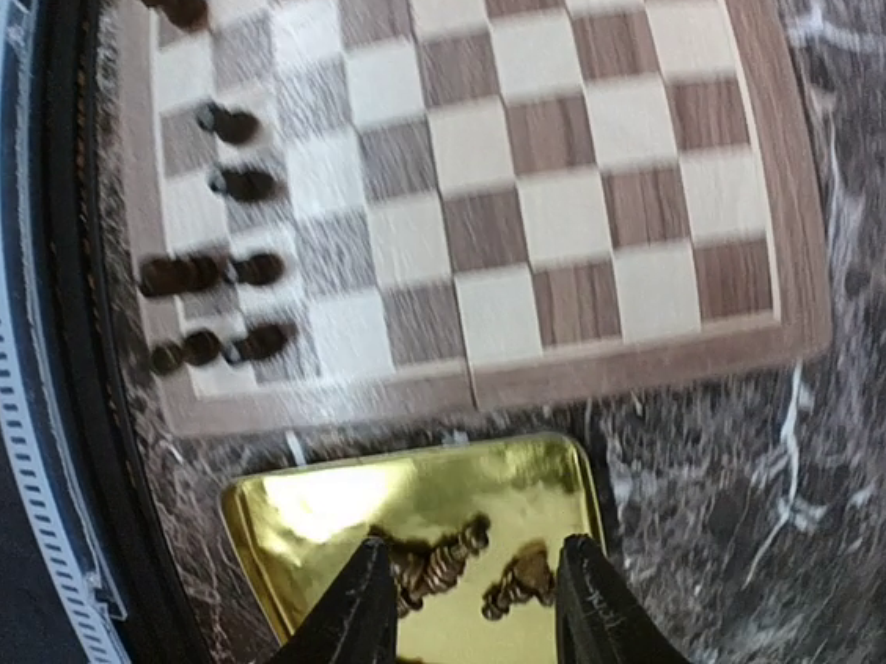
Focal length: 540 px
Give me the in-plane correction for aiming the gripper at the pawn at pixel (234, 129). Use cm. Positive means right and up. -9.3, 6.2
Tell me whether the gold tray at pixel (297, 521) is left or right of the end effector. left
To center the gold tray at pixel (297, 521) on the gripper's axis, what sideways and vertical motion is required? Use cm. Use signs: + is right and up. -8.6, -11.5
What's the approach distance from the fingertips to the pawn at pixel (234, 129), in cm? 13.2
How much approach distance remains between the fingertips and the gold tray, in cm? 10.0
